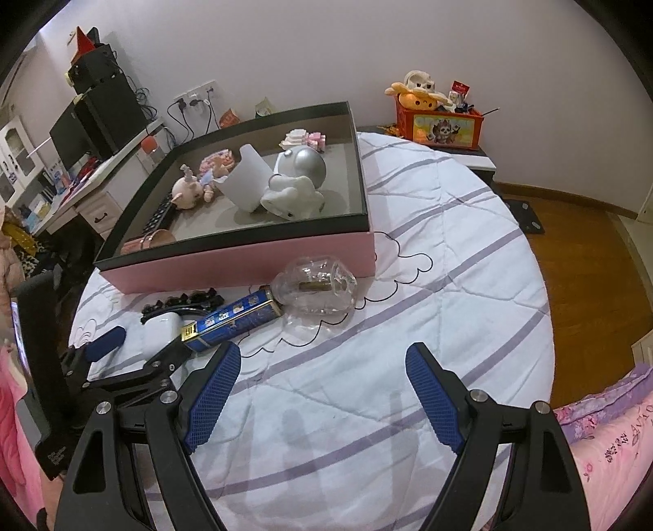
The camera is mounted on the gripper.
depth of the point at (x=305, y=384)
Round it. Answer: 15 centimetres.
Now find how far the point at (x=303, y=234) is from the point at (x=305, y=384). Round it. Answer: 9 centimetres.
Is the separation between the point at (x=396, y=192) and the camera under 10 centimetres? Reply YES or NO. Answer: NO.
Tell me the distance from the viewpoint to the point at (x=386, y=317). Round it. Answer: 16 centimetres.
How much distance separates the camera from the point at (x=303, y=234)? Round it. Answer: 15 centimetres.
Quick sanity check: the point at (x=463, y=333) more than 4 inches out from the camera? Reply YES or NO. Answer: YES.
